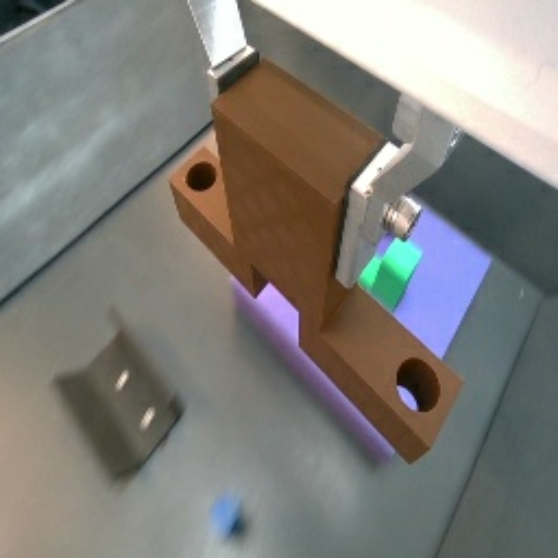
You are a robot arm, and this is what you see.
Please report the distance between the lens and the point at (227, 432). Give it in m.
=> 0.390
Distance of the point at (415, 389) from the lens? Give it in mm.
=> 176
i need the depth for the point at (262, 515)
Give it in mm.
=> 355
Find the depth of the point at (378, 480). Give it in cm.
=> 36.9
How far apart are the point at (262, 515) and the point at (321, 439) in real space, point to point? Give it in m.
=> 0.088
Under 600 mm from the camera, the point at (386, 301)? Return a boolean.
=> true
